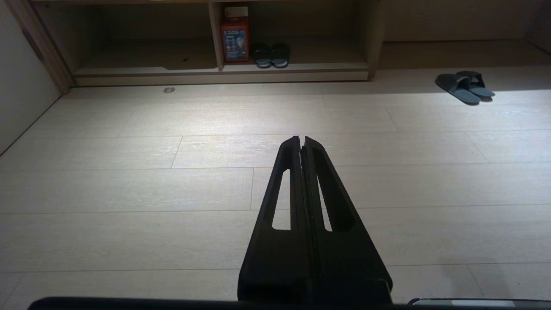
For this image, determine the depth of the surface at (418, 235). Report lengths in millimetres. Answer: 838 mm
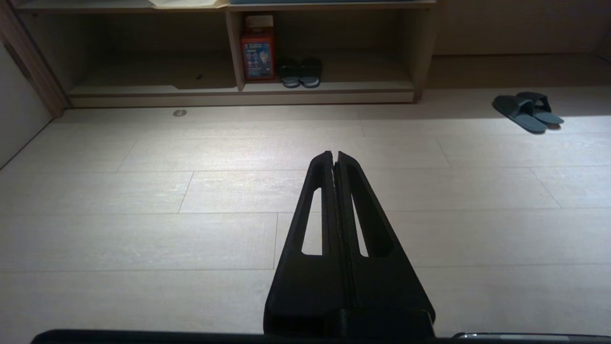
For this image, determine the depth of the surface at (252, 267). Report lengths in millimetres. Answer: 837 mm
